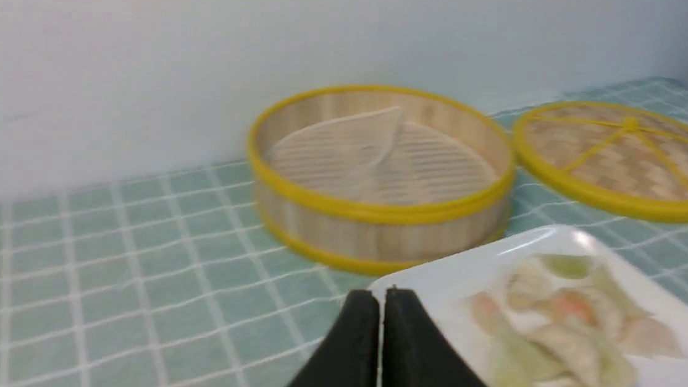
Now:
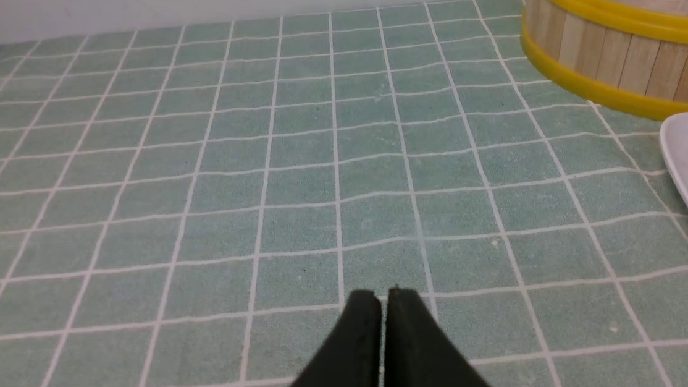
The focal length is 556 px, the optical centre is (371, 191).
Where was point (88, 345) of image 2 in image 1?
out of view
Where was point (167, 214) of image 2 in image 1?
out of view
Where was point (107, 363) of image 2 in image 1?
out of view
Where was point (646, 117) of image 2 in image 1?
[364, 274]
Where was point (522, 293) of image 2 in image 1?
out of view
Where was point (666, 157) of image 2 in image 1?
hidden
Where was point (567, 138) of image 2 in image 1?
[301, 306]
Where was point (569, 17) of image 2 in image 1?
[288, 200]
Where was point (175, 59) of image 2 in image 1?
out of view
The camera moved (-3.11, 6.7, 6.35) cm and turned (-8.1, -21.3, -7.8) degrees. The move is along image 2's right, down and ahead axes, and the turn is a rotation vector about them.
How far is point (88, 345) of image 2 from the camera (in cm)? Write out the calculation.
Match in image 1: out of view, so can't triangulate
Depth ≈ 27.3 cm
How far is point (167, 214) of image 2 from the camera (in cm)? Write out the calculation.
Match in image 1: out of view, so can't triangulate
Depth ≈ 34.4 cm
